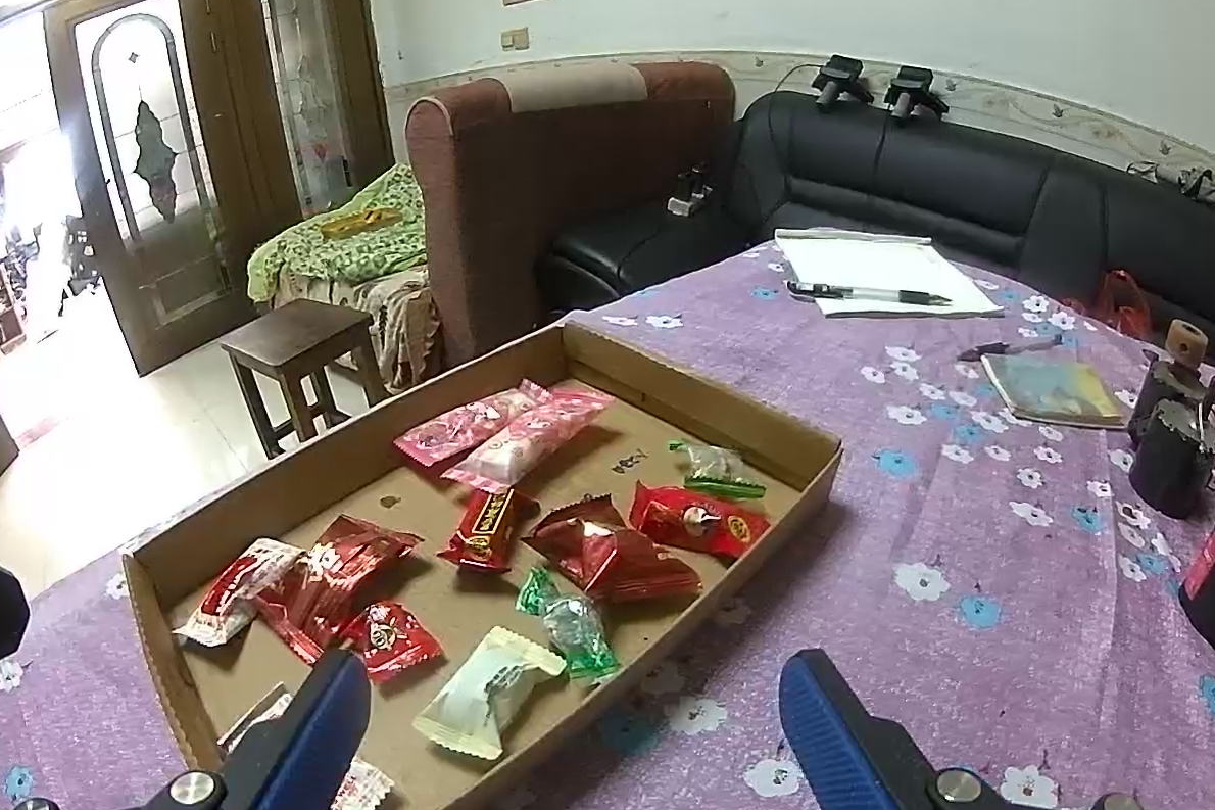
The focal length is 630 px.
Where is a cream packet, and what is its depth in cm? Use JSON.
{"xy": [480, 700], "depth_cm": 20.8}
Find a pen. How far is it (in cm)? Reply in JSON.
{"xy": [797, 289], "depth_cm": 50.5}
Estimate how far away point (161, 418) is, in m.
2.106
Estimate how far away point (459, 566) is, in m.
0.284
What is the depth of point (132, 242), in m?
2.219
